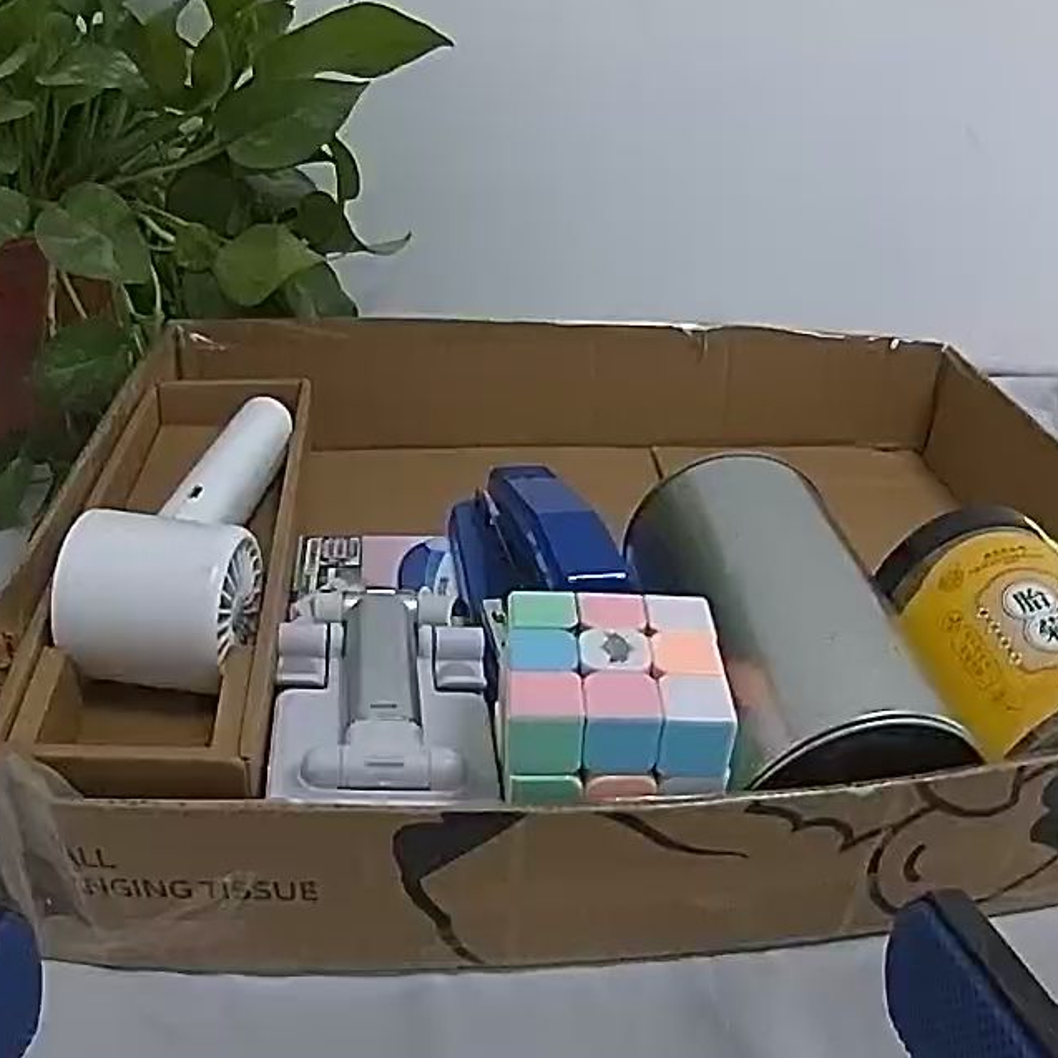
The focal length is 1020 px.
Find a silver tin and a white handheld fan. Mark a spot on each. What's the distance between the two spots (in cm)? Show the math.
Silver tin: pixel (789, 613), depth ≈ 28.2 cm
White handheld fan: pixel (160, 582), depth ≈ 29.2 cm
Offset across the image ≈ 18.3 cm
Depth offset = 29.2 - 28.2 = 1.0 cm
Distance = √(offset across the image² + depth offset²) = √(18.3² + 1.0²) = 18.3 cm
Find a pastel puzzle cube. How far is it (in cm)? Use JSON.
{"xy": [613, 690], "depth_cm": 23.9}
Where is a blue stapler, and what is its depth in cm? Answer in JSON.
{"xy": [542, 532], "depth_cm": 34.5}
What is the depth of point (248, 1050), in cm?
24.5
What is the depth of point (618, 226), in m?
0.662
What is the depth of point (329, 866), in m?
0.243
